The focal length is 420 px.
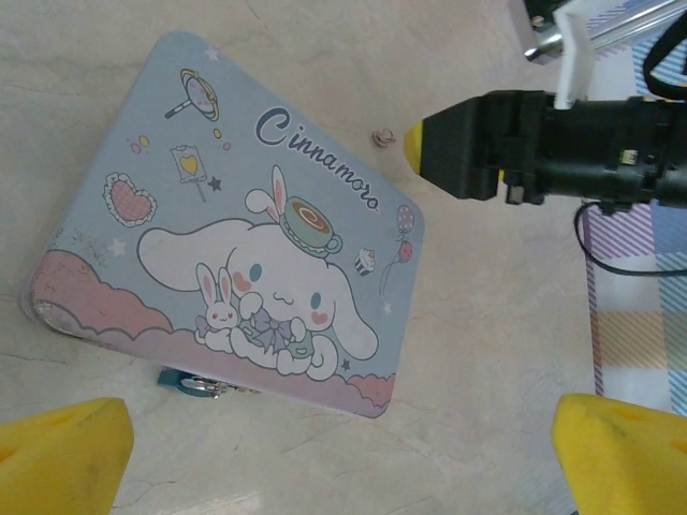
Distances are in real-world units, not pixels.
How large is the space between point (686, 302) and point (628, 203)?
0.53 metres

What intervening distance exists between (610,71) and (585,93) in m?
0.63

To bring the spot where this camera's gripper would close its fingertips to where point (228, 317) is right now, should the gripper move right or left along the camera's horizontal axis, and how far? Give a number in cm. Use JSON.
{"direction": "left", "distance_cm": 4.5}

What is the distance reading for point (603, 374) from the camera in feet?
2.24

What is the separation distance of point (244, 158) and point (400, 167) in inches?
8.59

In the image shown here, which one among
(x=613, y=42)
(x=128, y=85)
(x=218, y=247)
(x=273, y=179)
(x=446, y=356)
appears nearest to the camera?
(x=218, y=247)

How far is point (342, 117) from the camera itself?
334mm

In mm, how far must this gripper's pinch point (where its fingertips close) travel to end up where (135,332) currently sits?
91

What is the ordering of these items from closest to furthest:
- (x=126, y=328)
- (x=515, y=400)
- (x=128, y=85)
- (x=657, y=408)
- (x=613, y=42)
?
(x=126, y=328), (x=128, y=85), (x=515, y=400), (x=657, y=408), (x=613, y=42)

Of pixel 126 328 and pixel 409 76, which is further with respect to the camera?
pixel 409 76

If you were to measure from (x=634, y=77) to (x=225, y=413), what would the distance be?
0.82 m

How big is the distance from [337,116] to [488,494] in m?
0.38

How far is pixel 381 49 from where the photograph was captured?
375 millimetres

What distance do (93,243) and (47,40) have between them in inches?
5.24

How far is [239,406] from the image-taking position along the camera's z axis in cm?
25.1

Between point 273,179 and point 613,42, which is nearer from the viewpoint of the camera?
point 273,179

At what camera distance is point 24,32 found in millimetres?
198

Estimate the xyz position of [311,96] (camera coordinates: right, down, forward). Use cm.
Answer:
(-1.9, -12.2, 31.4)

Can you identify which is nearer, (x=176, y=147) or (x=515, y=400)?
(x=176, y=147)

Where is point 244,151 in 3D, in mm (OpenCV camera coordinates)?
(-41, -47, 184)

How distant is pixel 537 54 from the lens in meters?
0.24

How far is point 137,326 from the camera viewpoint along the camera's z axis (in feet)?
0.49

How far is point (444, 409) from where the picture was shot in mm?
380

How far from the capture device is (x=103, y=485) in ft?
0.27

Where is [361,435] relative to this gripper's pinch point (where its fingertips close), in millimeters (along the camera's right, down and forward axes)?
(17, 95, 218)

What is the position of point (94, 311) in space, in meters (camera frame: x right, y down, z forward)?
(-0.081, 0.018, 0.140)

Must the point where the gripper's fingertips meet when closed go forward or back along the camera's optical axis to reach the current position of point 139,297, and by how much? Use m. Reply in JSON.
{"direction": "forward", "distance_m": 0.057}
